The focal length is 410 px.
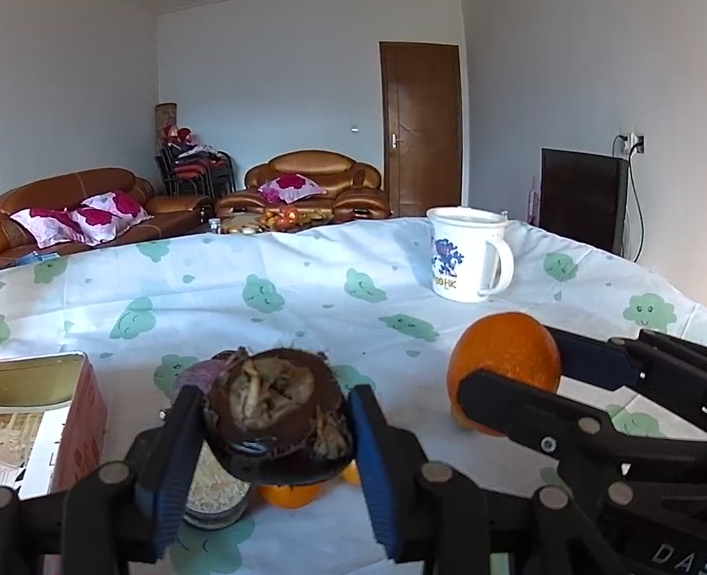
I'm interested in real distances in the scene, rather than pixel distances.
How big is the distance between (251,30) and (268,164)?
166.4 cm

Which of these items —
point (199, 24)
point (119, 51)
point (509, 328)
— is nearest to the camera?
point (509, 328)

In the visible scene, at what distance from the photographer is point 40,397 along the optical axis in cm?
22.1

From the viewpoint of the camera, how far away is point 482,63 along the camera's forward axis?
11.416 feet

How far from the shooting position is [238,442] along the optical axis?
0.310 feet

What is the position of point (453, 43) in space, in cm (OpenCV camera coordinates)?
(123.6, -267.4, 384.1)

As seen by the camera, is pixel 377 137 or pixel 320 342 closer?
pixel 320 342

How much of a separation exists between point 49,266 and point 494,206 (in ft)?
12.600

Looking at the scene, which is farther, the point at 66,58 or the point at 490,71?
the point at 490,71

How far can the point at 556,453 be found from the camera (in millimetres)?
100

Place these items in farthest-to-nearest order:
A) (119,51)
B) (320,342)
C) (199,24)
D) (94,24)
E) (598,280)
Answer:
(199,24)
(119,51)
(94,24)
(598,280)
(320,342)

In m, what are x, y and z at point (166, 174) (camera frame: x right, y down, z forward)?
(-1.939, -1.216, 3.830)

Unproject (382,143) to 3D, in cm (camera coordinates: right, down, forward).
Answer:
(35.7, -156.1, 421.8)

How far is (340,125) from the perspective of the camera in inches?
163.27

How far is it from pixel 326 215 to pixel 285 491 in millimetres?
2832

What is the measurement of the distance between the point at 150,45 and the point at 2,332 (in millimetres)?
4849

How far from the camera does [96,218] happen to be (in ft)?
7.493

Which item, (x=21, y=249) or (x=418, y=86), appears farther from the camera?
(x=418, y=86)

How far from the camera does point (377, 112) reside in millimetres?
4109

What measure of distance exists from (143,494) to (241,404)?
1.48 inches

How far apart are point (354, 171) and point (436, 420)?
12.488 feet

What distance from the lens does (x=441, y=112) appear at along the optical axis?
4118 millimetres

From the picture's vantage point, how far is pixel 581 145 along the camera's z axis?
2202 millimetres
